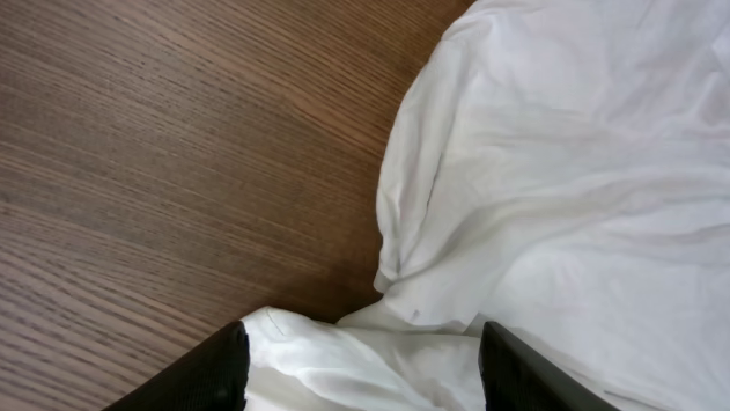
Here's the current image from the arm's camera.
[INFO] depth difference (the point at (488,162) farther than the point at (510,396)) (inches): 6
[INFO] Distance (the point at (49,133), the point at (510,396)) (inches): 9
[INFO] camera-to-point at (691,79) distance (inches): 9
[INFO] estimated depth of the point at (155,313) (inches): 8
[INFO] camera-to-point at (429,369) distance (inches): 8
